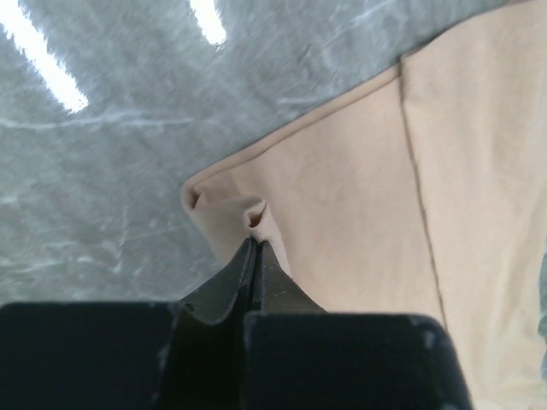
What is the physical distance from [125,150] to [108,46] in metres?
0.050

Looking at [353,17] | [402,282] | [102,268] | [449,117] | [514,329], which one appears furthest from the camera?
[514,329]

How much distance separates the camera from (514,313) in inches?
14.55

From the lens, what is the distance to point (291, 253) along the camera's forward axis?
23.8cm

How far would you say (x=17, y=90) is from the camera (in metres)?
0.151

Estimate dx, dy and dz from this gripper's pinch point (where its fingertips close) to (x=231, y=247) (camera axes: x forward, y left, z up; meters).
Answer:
(0.056, 0.019, -0.007)

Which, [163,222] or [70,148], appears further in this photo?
[163,222]

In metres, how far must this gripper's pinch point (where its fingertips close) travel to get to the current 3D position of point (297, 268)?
0.103

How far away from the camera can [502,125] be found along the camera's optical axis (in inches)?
9.69

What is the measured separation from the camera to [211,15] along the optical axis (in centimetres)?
16.1

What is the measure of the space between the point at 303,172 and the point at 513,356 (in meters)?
0.404

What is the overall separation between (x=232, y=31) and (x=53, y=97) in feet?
0.301

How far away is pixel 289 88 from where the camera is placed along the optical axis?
18.8 cm

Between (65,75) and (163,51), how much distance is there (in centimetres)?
4.7

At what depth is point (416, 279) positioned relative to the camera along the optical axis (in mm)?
293

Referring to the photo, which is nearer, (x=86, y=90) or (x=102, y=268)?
(x=86, y=90)

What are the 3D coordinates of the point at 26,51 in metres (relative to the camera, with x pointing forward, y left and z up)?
(0.146, 0.109, 0.069)

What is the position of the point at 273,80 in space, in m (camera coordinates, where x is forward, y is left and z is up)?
(0.183, -0.001, 0.070)

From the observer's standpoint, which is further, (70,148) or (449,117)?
(449,117)

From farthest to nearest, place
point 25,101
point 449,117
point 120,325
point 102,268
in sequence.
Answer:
point 449,117
point 102,268
point 25,101
point 120,325

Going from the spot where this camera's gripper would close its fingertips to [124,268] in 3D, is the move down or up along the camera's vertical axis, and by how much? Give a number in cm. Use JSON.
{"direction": "down", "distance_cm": 2.0}

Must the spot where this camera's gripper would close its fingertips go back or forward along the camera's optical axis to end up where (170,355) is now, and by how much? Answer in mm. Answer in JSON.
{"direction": "back", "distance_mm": 115}

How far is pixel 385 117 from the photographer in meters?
0.214

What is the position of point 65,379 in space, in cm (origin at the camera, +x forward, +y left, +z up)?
(3.0, 1.8, -1.5)

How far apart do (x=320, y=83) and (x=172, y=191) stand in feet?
0.347

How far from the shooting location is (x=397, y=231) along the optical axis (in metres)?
0.260

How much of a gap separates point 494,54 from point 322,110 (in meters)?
0.124
